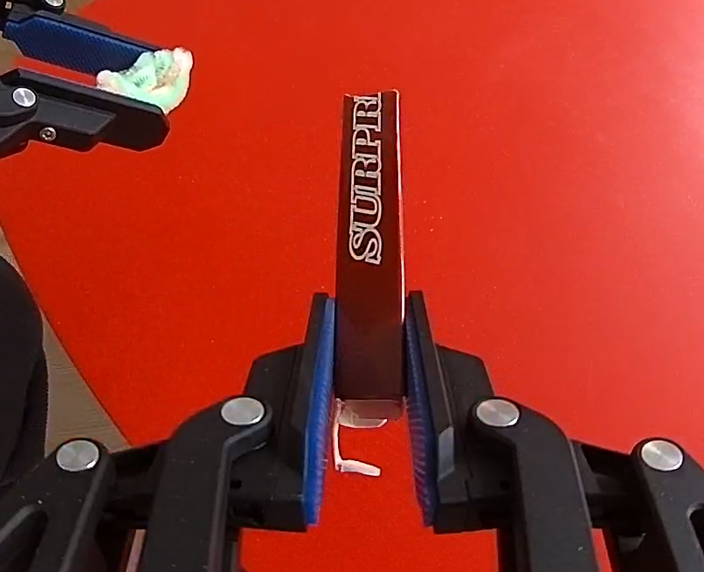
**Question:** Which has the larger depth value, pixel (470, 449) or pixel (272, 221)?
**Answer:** Pixel (272, 221) is the farther one.

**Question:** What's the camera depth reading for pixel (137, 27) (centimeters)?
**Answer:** About 28 centimeters.

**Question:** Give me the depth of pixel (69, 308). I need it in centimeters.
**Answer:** 22 centimeters, roughly.

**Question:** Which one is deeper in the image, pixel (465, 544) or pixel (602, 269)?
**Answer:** Pixel (602, 269) is further away.

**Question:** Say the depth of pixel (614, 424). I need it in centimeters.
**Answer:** About 18 centimeters.

